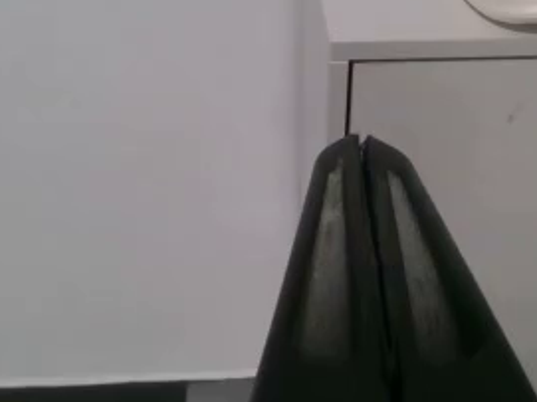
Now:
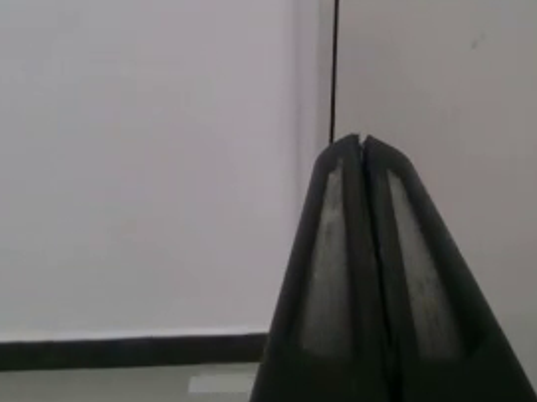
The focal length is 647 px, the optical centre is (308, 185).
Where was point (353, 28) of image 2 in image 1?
[370, 98]
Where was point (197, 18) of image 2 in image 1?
[190, 56]
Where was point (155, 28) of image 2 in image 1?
[144, 66]
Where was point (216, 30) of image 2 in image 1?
[211, 68]
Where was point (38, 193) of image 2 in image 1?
[19, 238]
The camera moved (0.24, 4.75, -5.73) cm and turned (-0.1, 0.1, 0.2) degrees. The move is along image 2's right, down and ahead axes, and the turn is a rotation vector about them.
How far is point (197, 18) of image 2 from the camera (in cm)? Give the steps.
In image 1: (190, 56)
Lens distortion: small
Corrected for the turn = (190, 56) rotated by (0.1, -0.1, -0.2) degrees = (188, 55)
Parallax in y = 55 - 18 = 37 px
Pixels from centre = 55 - 185 = -130 px
Depth = (focal length × move down - pixels from centre × move ahead) / parallax = (647 × 4.75 - (-130) × (-5.73)) / 37 = (3073.25 - 744.9) / 37 = 2328.35 / 37 = 62.9 cm
